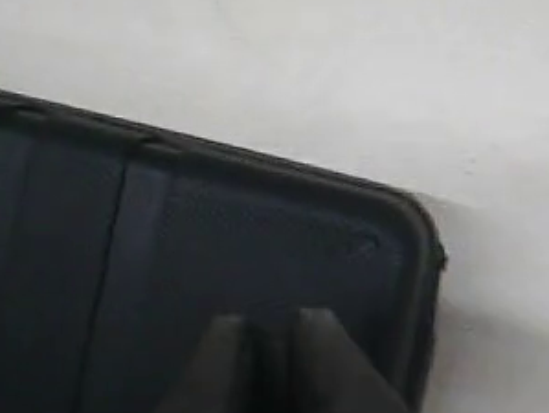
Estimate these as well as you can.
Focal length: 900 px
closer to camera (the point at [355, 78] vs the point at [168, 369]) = The point at [168, 369].
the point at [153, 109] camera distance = 281 millimeters.
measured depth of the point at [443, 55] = 262 millimeters.
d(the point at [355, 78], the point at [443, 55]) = 26 millimeters.
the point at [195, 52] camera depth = 278 millimeters.
